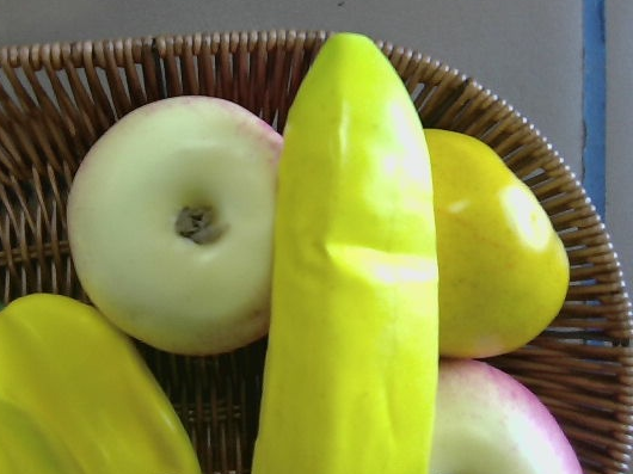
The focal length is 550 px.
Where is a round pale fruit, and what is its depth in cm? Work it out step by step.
Position in the image: (172, 196)
Edge pixels: (161, 348), (180, 97)
Apparent size = sqrt((180 - 161)**2 + (348 - 97)**2) = 252 px
Physical size ~ 7.2 cm
Distance = focal length * physical size / apparent size = 550 * 7.2 / 252 = 15.7 cm
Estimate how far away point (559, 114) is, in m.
0.235
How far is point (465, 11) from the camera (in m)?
0.235
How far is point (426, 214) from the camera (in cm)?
12.5
